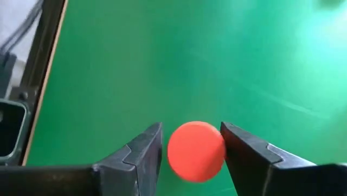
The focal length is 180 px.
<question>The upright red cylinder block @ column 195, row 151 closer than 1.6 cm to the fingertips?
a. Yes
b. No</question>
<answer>b</answer>
